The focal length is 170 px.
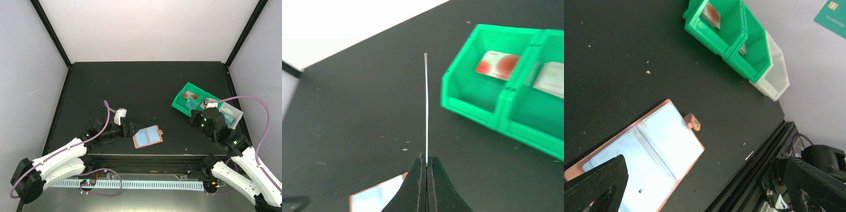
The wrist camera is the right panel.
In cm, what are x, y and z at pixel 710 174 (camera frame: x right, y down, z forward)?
(0.9, 11.3, 29.0)

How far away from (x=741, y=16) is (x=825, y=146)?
0.351 meters

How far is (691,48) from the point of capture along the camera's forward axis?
0.358m

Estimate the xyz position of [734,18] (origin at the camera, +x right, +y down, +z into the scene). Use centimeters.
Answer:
(7.0, -22.1, 42.6)

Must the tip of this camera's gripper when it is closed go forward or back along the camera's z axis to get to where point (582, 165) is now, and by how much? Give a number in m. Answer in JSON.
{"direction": "forward", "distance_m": 0.070}

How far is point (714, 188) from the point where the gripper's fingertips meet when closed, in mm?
217

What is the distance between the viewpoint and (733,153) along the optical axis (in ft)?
1.149

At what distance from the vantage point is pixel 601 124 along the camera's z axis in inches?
7.65

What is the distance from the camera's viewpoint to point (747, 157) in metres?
0.381

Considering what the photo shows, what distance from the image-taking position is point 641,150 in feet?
0.686

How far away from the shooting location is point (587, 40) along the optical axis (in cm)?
21.2

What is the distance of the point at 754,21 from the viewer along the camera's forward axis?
0.489 meters

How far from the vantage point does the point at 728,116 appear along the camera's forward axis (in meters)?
0.380

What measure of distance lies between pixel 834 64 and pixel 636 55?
62.2 cm

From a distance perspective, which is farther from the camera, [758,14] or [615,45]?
[758,14]

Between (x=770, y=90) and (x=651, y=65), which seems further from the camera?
(x=770, y=90)

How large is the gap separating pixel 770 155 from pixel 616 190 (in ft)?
1.429

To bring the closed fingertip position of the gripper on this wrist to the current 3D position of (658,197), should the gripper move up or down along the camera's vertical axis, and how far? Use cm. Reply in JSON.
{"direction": "down", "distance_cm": 7.5}

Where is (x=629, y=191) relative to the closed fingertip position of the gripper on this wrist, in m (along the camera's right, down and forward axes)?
(-0.083, 0.058, 0.089)

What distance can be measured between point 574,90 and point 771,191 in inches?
16.28

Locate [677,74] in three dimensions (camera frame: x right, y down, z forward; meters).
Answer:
(-0.050, -0.059, 0.307)

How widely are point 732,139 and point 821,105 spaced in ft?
1.475

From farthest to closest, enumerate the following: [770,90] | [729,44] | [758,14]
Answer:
[758,14] → [770,90] → [729,44]

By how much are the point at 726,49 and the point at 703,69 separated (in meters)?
0.070

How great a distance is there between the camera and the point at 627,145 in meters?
0.199

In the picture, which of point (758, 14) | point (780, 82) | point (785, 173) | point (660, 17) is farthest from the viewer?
point (758, 14)

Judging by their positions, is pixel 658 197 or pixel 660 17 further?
pixel 660 17
